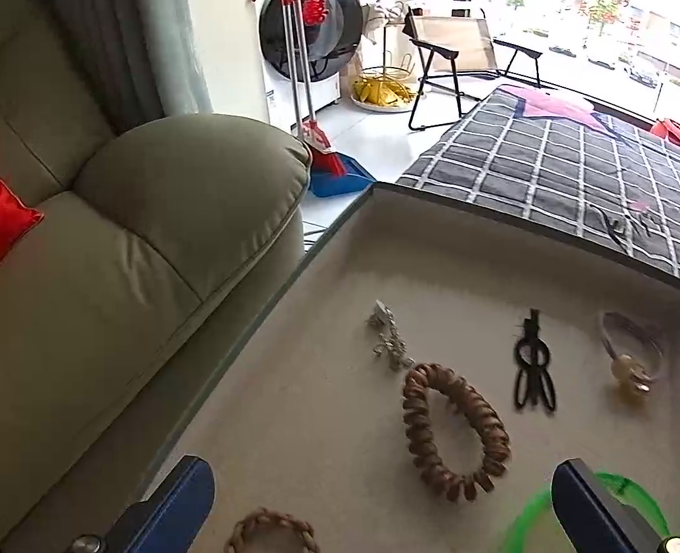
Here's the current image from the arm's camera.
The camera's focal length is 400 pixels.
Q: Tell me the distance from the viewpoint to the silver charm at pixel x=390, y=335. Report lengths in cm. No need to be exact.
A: 20 cm
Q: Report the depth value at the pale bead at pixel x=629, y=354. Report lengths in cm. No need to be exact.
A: 18 cm
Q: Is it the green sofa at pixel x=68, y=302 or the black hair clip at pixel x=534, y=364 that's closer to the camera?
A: the black hair clip
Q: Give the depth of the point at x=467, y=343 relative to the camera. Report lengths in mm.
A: 194 mm
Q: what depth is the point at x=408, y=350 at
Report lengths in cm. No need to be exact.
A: 19 cm
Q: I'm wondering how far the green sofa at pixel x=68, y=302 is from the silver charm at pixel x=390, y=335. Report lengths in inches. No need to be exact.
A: 15 in
